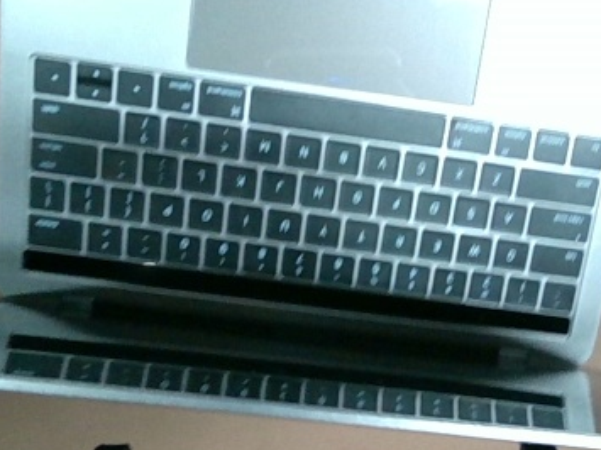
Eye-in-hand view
Check: point column 82, row 85 nearer than 10 cm to camera? Yes or no?
No
What's the depth to point column 210, row 146? Tell me briefly.
Maybe 31.4 cm.
In this photo, does point column 5, row 60 lie less than 20 cm from the point the shot was taken from? Yes or no?
No
